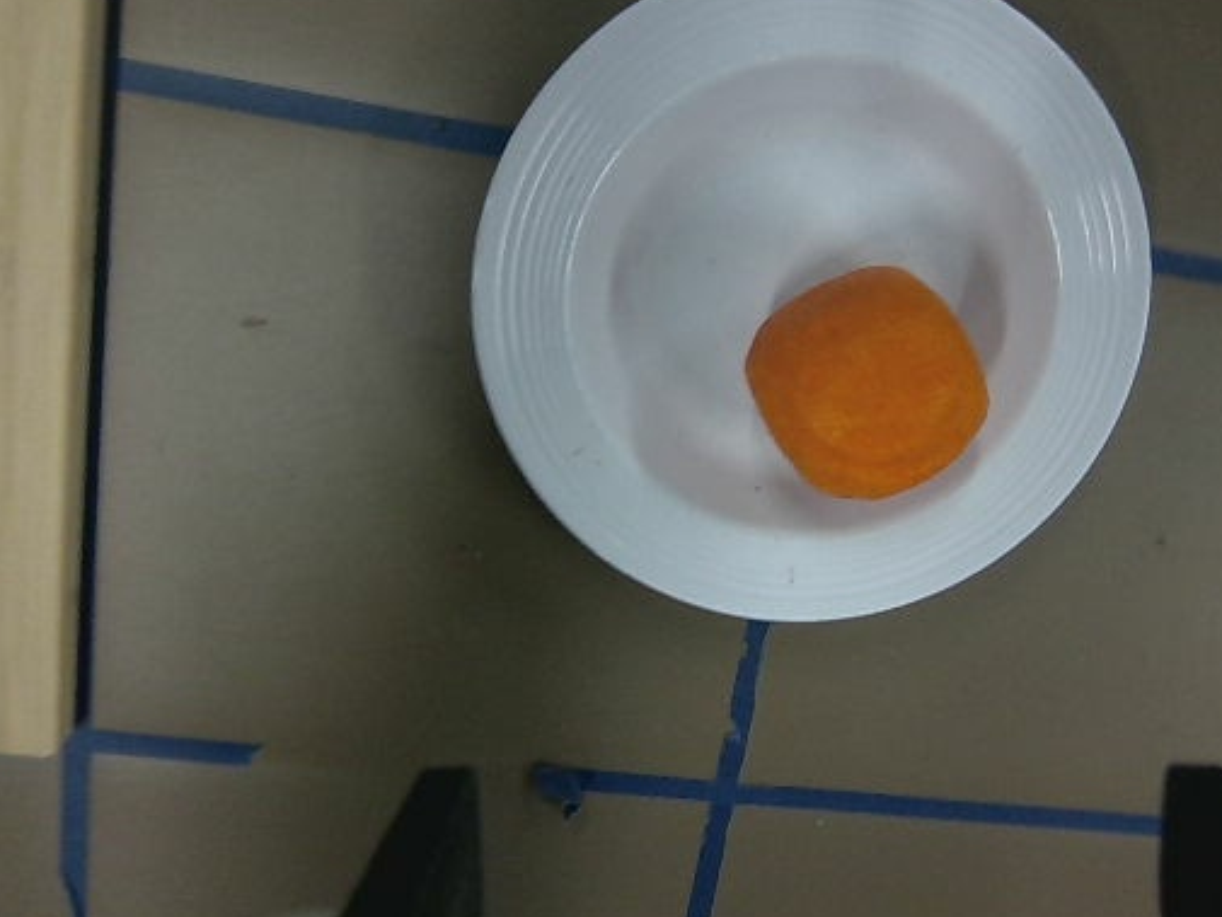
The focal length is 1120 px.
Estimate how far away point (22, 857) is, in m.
0.417
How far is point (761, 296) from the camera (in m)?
0.388
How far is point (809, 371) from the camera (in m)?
0.352
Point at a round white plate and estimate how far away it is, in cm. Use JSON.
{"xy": [799, 117], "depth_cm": 36.2}
